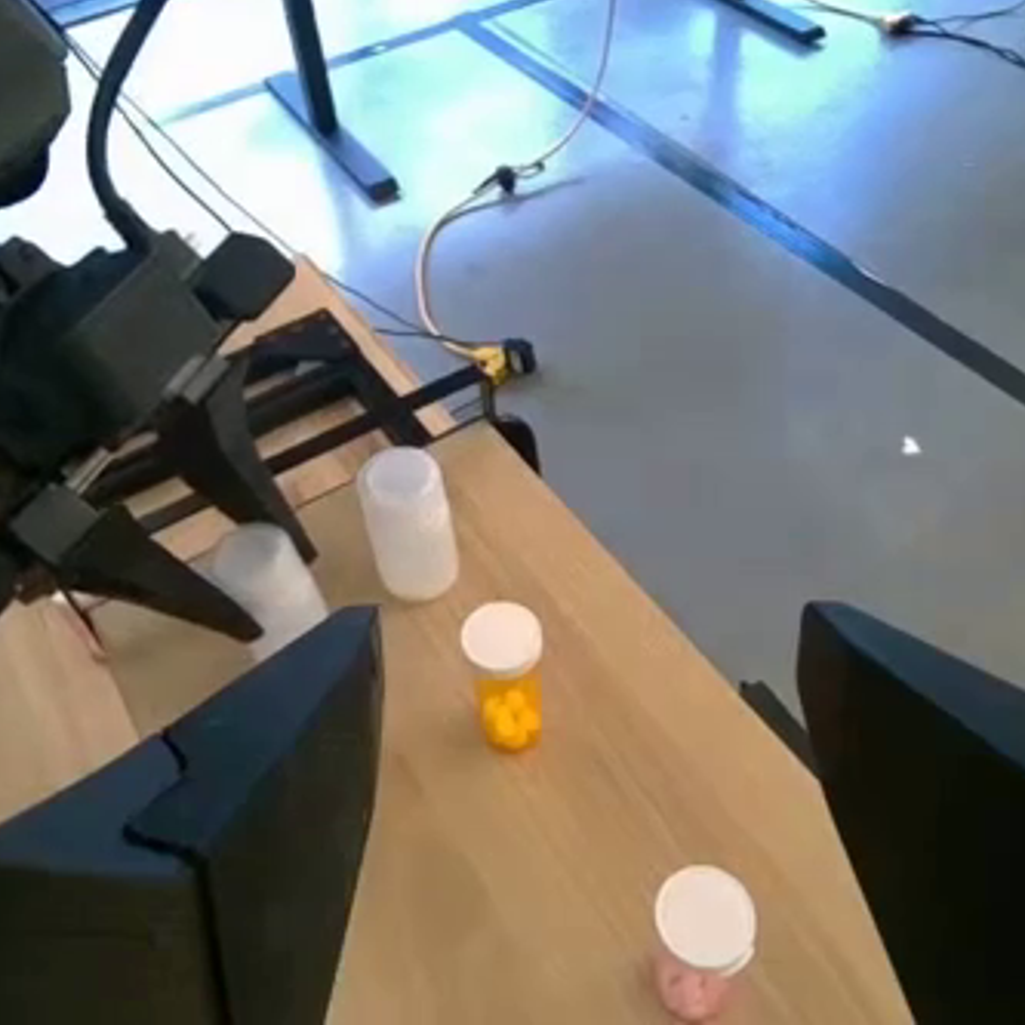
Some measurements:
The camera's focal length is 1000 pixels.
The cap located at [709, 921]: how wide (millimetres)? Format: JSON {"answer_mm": 26}
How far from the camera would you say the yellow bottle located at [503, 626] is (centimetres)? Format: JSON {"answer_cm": 32.5}
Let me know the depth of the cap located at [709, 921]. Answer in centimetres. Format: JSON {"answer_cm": 25.9}
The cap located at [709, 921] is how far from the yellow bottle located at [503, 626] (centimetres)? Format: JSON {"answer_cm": 10.9}
